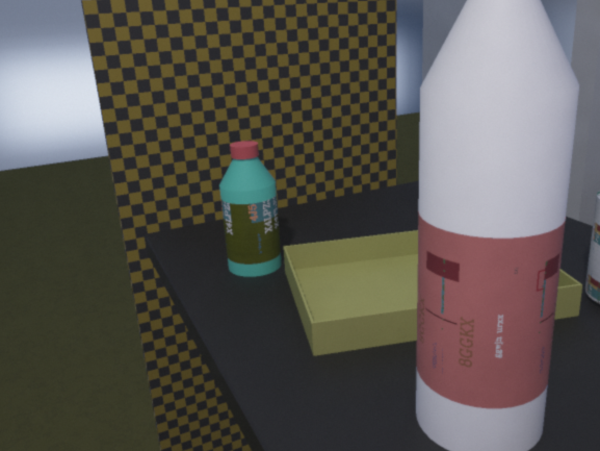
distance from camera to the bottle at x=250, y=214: 631 millimeters
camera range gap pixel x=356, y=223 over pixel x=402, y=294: 205 millimeters
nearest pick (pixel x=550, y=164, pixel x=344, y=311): pixel x=550, y=164
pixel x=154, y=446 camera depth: 1568 millimeters
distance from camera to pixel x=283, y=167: 1065 millimeters
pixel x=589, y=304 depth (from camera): 553 millimeters
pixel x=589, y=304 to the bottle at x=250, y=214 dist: 351 millimeters
